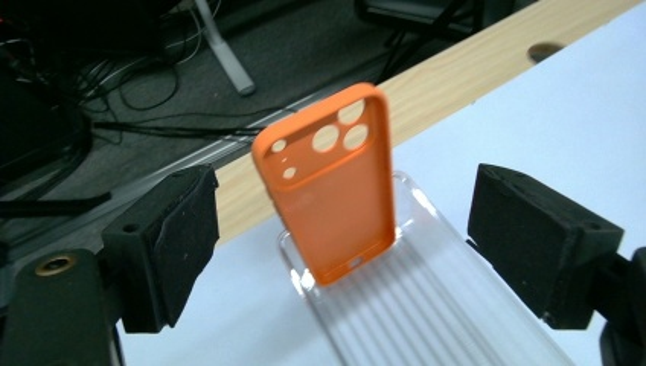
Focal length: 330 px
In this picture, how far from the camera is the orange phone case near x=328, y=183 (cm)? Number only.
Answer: 19.8
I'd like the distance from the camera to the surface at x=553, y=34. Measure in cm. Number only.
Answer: 41.8
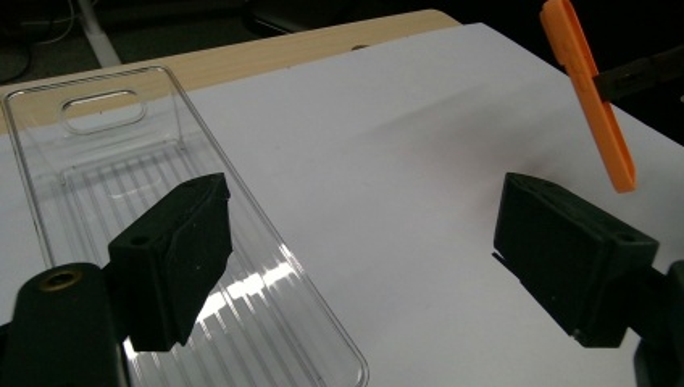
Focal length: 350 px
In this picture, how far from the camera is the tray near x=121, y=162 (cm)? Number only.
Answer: 28.4
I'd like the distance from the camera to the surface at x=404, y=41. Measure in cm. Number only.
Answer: 50.3
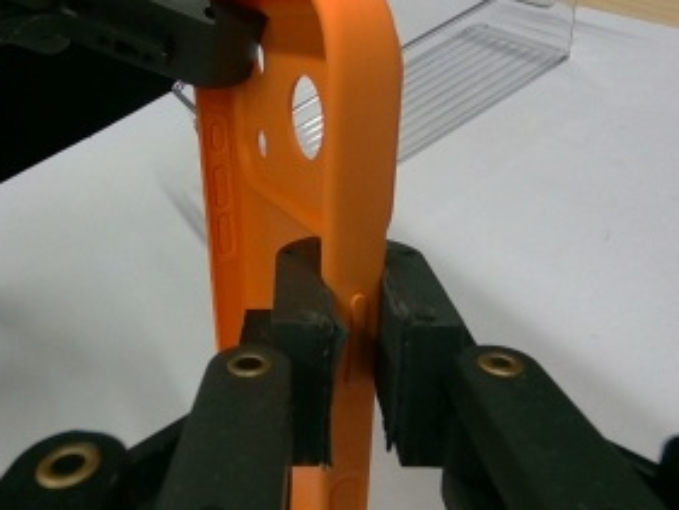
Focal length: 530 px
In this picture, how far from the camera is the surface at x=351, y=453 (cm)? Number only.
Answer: 9.2
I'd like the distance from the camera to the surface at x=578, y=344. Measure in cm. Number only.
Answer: 23.3
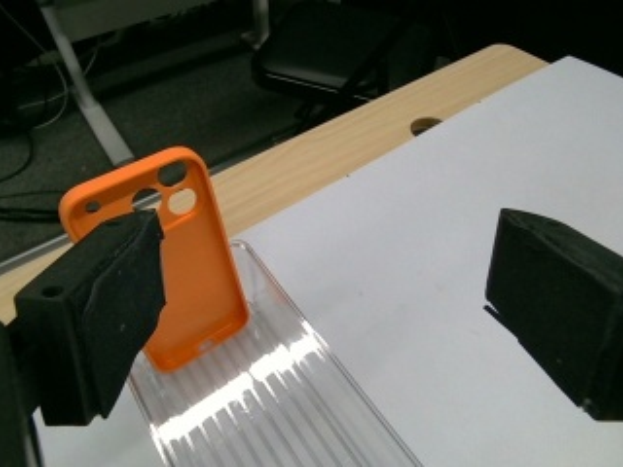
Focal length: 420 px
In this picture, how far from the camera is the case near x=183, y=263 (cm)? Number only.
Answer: 25.3
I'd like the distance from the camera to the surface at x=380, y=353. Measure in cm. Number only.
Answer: 30.7
